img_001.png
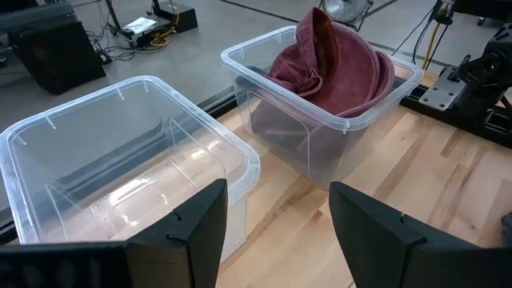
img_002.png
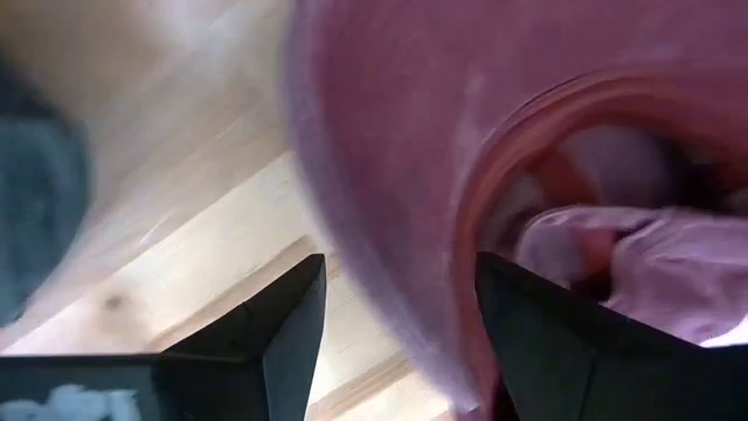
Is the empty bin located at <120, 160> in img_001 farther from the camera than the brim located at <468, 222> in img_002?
yep

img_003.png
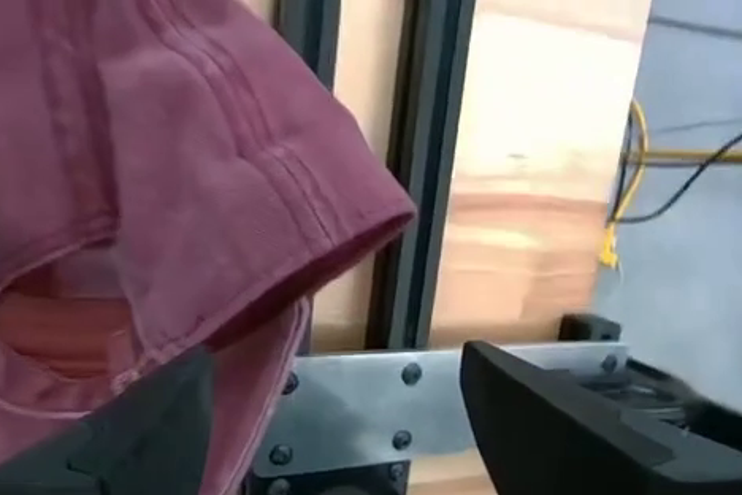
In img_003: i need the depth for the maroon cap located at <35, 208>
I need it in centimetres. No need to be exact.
17 centimeters

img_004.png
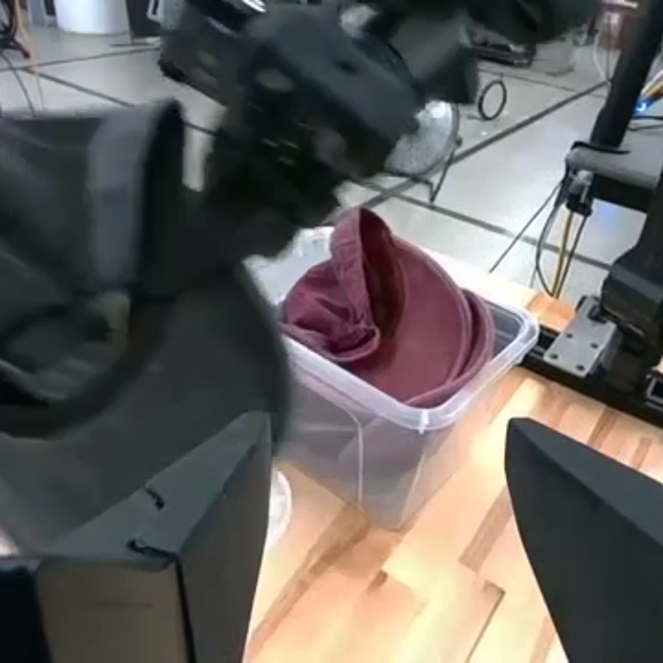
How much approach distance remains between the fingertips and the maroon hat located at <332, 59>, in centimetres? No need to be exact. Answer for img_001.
32 centimeters

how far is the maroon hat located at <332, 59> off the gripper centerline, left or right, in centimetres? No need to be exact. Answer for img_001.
right: 10 centimeters

